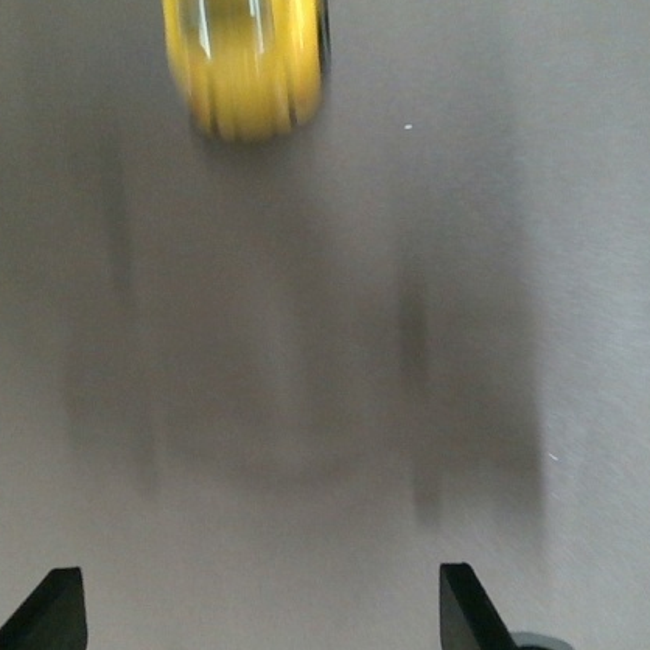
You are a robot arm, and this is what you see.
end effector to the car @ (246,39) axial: 0.016 metres
